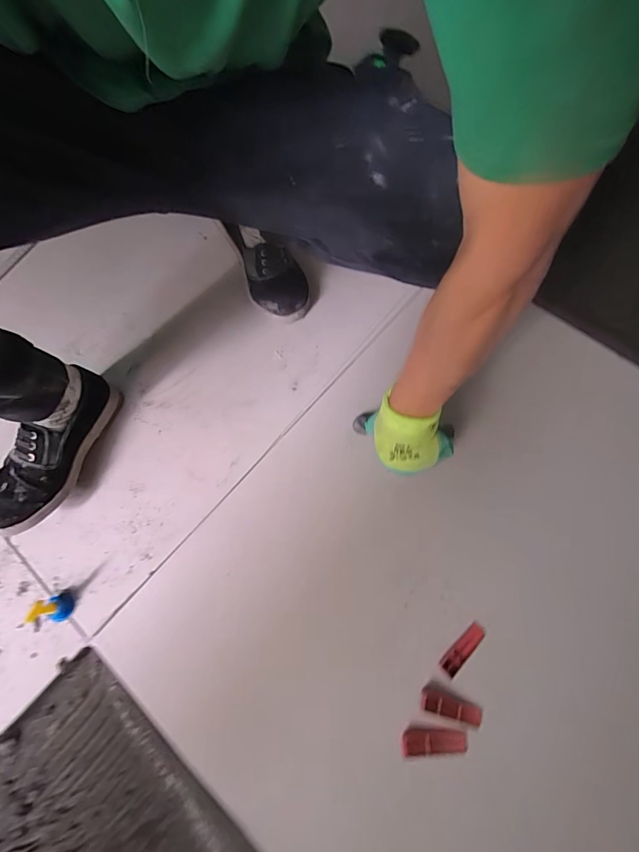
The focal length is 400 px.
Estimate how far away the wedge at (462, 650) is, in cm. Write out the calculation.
Endpoints: (480, 625), (443, 673)
Real span: about 7.2 cm
Span in pixels = sqrt((480 - 443)^2 + (673 - 625)^2) = 61 px
Depth = focal length * real span / span in pixels = 400 * 7.2 / 61 = 47.2 cm
